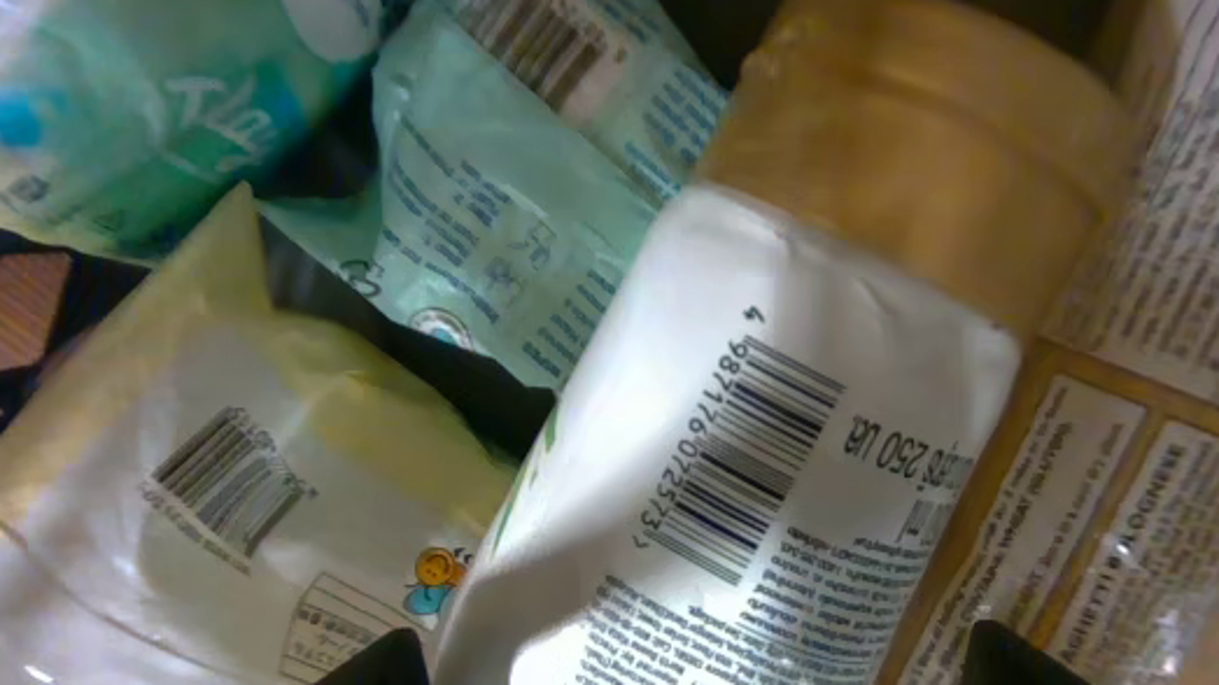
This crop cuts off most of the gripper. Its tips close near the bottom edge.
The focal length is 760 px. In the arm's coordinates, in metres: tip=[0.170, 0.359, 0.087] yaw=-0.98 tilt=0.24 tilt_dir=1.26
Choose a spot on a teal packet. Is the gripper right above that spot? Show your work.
Teal packet: at (148, 85)
Where the gripper would land: (695, 668)
Offset right in the picture ≈ -0.079 m
Offset up in the picture ≈ 0.071 m
Picture right, in the arm's axes = (cos(yaw), sin(yaw)) = (cos(-0.98), sin(-0.98)) = (0.557, -0.830)
Picture up, in the arm's axes = (-sin(yaw), cos(yaw)) = (0.830, 0.557)
Move = offset right × picture right + offset up × picture up = -0.079 × (0.557, -0.830) + 0.071 × (0.830, 0.557) = (0.015, 0.105) m
New position = tip + move = (0.170, 0.359) + (0.015, 0.105) = (0.185, 0.464) m
Length of the move = √(0.015² + 0.105²) = 0.106 m
Lined up (within 0.02 m)? 0.106 ≥ 0.02, so no
